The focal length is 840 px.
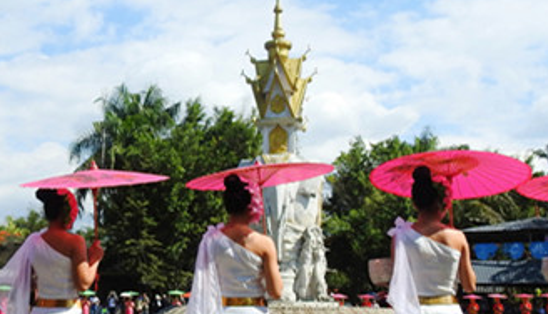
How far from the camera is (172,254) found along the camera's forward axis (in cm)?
3601

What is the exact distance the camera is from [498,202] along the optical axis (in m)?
47.8

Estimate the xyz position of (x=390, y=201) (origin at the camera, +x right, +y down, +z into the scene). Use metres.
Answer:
(5.87, 2.30, 44.52)

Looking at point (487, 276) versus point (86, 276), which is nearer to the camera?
point (86, 276)

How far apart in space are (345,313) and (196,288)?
12.4 m

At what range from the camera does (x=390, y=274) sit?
18.7 ft

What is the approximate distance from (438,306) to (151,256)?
3098 centimetres

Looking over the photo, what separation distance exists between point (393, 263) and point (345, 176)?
46.0 metres

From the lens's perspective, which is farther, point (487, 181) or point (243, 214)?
point (487, 181)

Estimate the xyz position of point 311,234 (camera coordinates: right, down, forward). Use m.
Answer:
(0.96, 2.04, 22.41)

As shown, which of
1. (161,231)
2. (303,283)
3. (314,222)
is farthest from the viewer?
(161,231)

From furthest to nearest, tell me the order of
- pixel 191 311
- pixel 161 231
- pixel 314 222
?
pixel 161 231
pixel 314 222
pixel 191 311

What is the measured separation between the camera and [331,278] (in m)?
43.2

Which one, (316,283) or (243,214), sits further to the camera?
(316,283)

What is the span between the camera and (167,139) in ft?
135

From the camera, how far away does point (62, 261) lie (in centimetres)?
555

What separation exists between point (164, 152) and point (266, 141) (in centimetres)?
1001

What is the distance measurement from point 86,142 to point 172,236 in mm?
8388

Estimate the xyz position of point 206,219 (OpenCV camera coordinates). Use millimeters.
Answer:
(-3005, 2784, 37292)

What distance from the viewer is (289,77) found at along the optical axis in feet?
90.1

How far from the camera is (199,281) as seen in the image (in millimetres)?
5504

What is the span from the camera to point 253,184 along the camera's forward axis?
611 centimetres

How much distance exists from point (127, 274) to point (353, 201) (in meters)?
17.2
